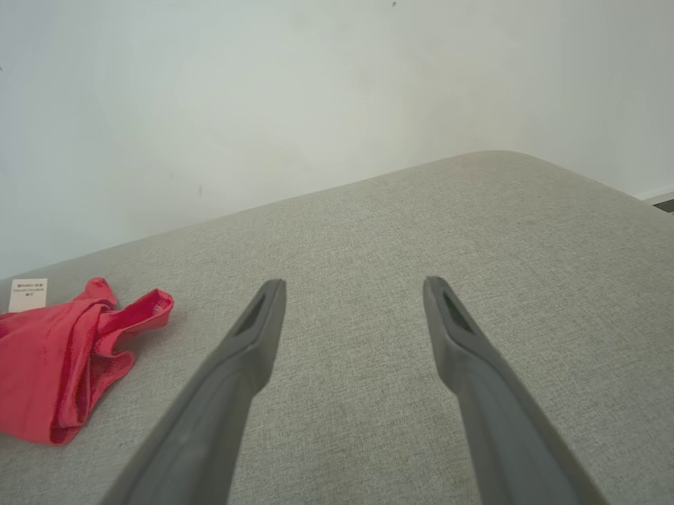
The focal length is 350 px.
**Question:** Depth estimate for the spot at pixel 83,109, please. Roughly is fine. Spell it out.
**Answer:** Twenty-one inches.

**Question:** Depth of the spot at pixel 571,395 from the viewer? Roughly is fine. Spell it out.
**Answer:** Six inches.

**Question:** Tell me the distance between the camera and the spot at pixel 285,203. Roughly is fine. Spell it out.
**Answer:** Eighteen inches.

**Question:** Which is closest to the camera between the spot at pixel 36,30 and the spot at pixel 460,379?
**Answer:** The spot at pixel 460,379.

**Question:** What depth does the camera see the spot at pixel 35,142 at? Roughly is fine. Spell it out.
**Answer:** Twenty-two inches.

